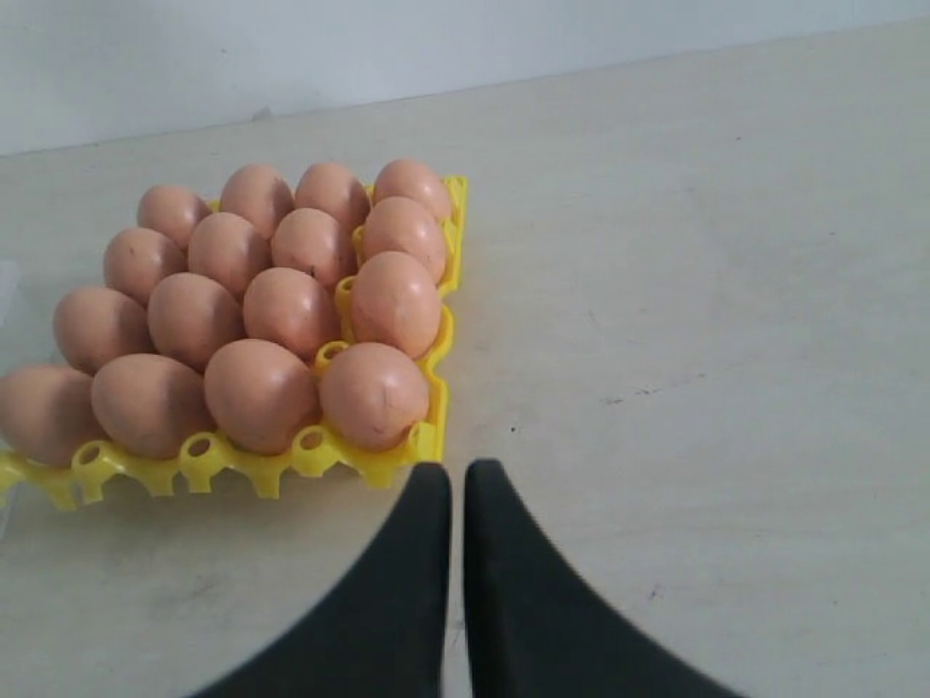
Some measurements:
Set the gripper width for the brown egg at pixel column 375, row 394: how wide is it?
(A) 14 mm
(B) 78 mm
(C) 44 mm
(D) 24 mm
(C)
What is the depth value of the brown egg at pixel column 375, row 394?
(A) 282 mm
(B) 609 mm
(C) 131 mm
(A)
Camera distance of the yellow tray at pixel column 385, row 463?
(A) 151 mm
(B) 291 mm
(B)
